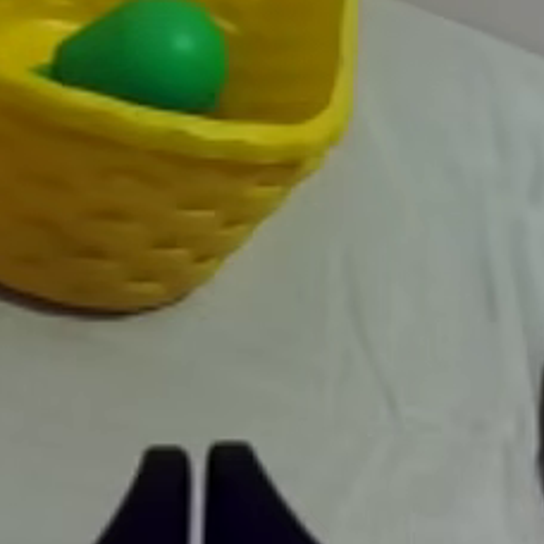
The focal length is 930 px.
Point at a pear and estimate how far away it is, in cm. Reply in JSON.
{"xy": [141, 48], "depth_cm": 41.9}
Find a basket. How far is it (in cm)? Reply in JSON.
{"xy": [89, 194], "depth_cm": 31.9}
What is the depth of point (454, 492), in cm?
35.8
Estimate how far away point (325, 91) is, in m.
0.350
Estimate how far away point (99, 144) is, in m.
0.298
